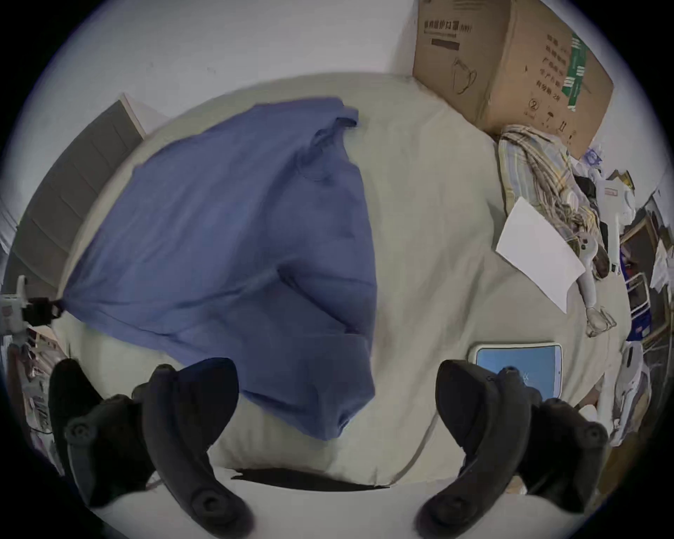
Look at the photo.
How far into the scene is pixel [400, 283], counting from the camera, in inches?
Pixel [400, 283] sits about 6.9 in away.
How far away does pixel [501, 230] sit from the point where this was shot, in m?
It's roughly 0.195 m from the lens.
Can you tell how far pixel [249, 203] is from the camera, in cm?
I'd estimate 22.3 cm.
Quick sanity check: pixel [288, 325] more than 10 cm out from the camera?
Yes.
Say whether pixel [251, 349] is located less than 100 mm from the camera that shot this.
No.
